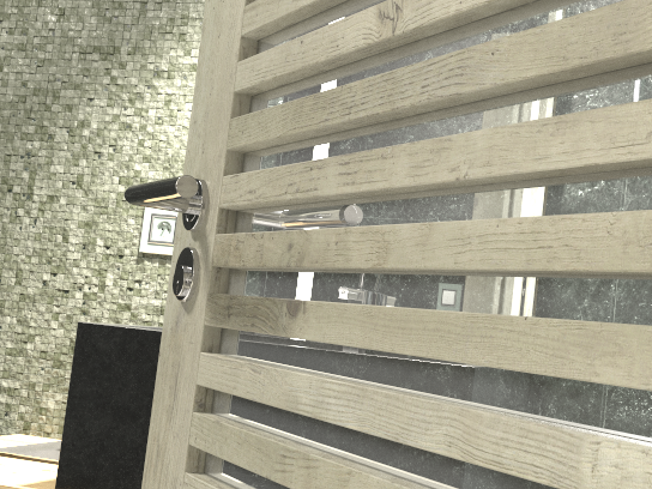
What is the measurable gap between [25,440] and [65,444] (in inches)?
27.6

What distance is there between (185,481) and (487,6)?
654mm

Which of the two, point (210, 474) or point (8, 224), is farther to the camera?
point (8, 224)

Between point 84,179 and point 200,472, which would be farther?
point 84,179

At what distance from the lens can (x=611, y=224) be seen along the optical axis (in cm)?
60

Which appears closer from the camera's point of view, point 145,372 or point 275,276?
point 275,276

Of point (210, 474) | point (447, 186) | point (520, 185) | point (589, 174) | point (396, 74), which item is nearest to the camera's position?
point (589, 174)

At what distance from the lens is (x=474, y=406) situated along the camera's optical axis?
0.73 m

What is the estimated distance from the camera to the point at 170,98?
281cm

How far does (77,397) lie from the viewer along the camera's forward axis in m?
2.10

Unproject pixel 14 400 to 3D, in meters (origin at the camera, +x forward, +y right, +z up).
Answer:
(2.88, -0.80, -0.41)

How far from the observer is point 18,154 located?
296 centimetres

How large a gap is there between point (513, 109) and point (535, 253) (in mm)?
130

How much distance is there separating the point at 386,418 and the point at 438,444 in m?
0.08

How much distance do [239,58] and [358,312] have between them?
1.48ft

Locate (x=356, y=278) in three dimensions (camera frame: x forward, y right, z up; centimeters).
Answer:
(93, 3, -3)

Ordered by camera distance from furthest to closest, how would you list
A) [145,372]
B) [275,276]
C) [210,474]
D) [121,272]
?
1. [121,272]
2. [145,372]
3. [210,474]
4. [275,276]

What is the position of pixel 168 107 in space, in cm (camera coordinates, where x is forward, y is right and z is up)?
(281, -40, 36)

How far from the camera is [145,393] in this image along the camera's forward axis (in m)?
2.06

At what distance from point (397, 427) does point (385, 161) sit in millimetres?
220

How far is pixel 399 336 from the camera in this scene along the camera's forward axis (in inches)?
31.7

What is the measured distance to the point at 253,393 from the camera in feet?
3.42

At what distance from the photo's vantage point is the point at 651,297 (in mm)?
593
